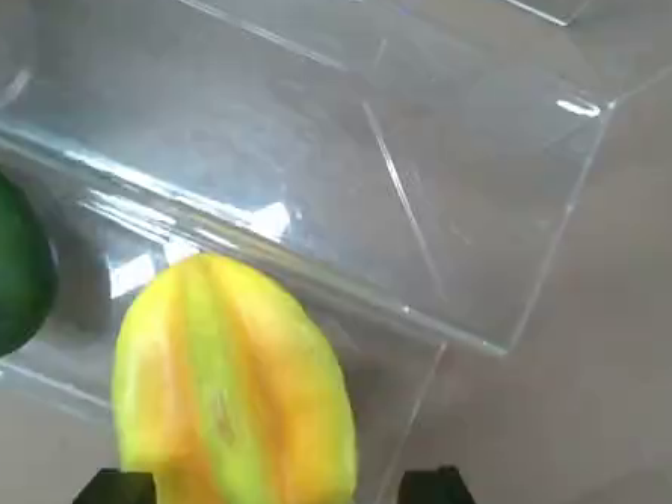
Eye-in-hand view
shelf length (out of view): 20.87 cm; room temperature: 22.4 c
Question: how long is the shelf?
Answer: 20.87 cm

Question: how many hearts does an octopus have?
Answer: three

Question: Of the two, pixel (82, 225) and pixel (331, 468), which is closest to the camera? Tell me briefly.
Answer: Between pixel (82, 225) and pixel (331, 468), the one more in the foreground is pixel (331, 468).

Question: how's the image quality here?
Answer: a bit soft and blurry, with bright glare on the plastic

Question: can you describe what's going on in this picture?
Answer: a yellow and orange ridged fruit with a greenish stripe sits in a clear plastic container, with part of a dark green rounded object at the left edge. another clear container or section is next to it, all on a plain brownish-grey surface. two dark gripper tips poke in at the bottom.

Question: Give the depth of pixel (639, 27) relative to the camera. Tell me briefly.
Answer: In this image, the depth of pixel (639, 27) is roughly 27.0 centimeters.

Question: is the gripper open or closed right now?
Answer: open

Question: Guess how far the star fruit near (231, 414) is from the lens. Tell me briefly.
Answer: In this image, the depth of the star fruit near (231, 414) is roughly 15.4 centimeters.

